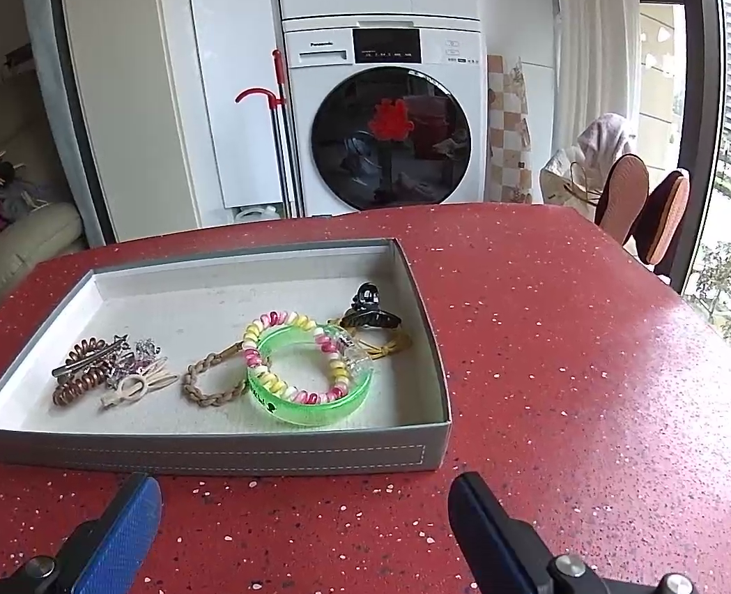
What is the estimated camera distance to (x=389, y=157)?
4.238 feet

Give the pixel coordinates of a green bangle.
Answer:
(312, 415)

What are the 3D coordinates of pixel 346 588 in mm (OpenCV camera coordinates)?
(-4, 122, 152)

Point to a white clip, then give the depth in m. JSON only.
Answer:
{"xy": [133, 389], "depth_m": 0.248}

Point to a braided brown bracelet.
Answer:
(210, 378)

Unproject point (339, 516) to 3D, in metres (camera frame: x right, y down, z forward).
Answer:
(-0.010, 0.103, 0.183)

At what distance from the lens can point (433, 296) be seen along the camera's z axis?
353 mm

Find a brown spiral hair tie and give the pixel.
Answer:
[80,370]

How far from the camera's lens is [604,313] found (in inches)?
13.12

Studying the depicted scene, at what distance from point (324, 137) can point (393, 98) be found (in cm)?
24.3

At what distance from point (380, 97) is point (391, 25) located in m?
0.237

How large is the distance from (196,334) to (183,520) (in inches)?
6.20

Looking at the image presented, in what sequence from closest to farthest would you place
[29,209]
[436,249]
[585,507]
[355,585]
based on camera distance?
1. [355,585]
2. [585,507]
3. [436,249]
4. [29,209]

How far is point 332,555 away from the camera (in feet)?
0.542

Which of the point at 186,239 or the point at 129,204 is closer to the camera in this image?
the point at 186,239

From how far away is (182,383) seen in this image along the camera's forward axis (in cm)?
25.5

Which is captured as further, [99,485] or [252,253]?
[252,253]

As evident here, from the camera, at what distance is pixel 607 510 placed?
0.178 metres

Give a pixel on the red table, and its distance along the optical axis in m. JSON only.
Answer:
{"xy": [593, 413], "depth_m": 0.237}

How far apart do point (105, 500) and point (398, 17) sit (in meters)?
1.313

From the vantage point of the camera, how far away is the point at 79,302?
1.069 feet

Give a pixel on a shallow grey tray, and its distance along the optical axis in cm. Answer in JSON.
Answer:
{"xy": [210, 451], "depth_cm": 18.6}

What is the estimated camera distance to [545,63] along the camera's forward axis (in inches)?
51.17
